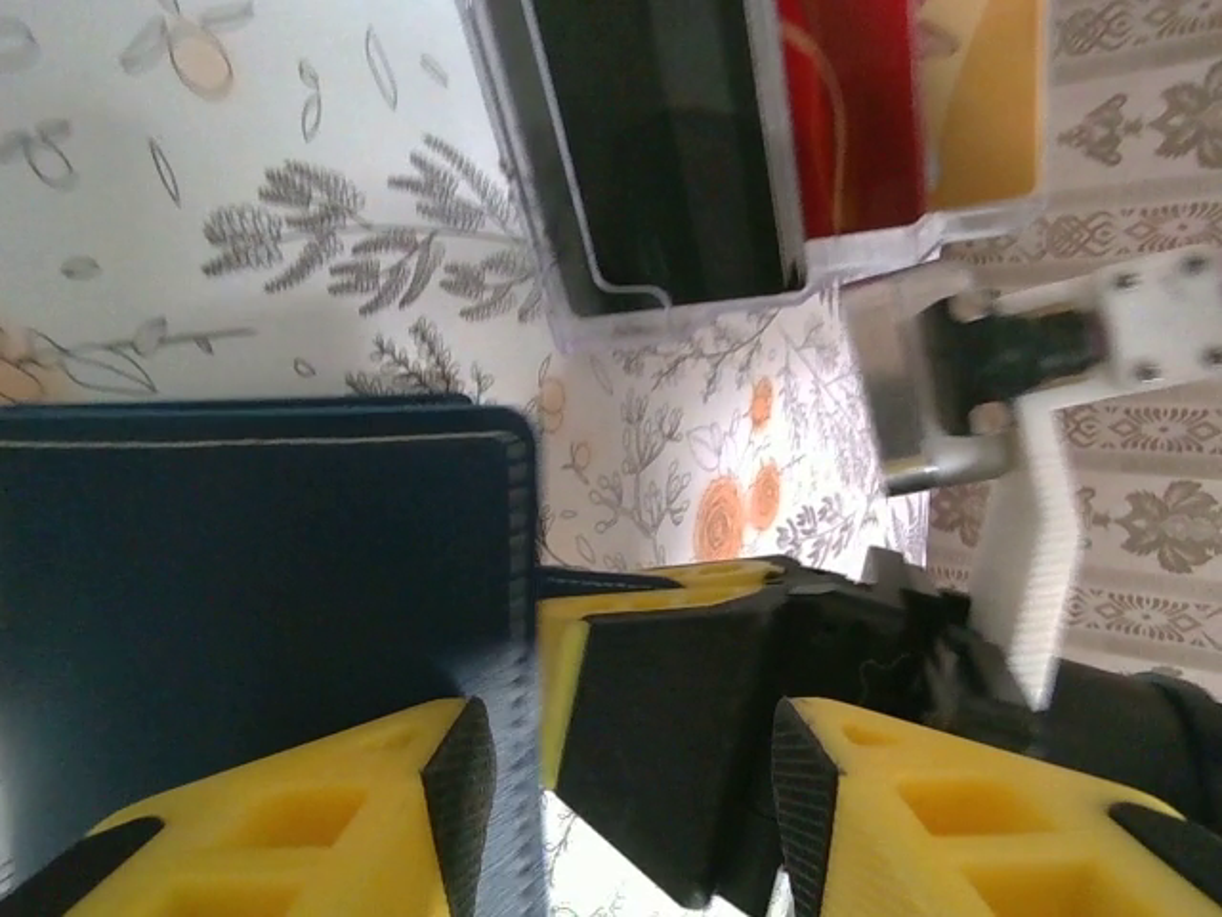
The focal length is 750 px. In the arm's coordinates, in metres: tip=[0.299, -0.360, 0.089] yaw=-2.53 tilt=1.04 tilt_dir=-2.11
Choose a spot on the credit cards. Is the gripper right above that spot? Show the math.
Credit cards: pixel (848, 115)
Spot straight below the gripper: (361, 655)
Gap right in the image ≈ 0.097 m
Gap up in the image ≈ 0.103 m
Image right, in the arm's axes = (cos(yaw), sin(yaw)) = (cos(-2.53), sin(-2.53)) = (-0.819, -0.574)
Image up, in the arm's axes = (-sin(yaw), cos(yaw)) = (0.574, -0.819)
Move = gap right × image right + gap up × image up = 0.097 × (-0.819, -0.574) + 0.103 × (0.574, -0.819) = (-0.020, -0.140) m
Goal = tip + move = (0.299, -0.360) + (-0.020, -0.140) = (0.279, -0.500) m
Distance to move = √((-0.020)² + (-0.140)²) = 0.141 m
Lined up (within 0.02 m)? 0.141 ≥ 0.02, so no
